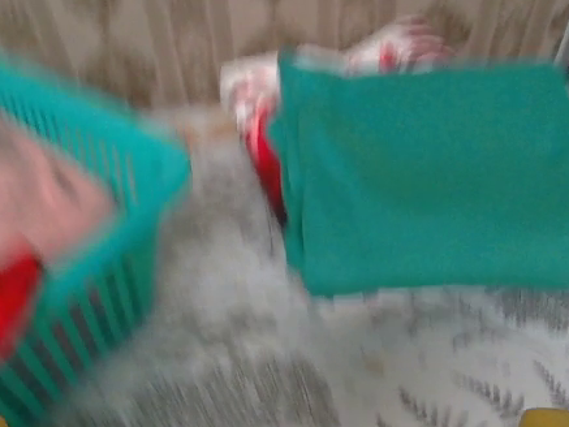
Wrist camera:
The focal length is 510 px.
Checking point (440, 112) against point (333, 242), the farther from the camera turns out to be point (440, 112).
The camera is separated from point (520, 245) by 10.6 inches.
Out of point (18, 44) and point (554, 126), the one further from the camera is point (18, 44).
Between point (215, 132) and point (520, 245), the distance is 10.0 inches.
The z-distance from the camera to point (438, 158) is 11.5 inches.
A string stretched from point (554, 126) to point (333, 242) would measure 6.9 inches.
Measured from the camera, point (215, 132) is 16.8 inches away.
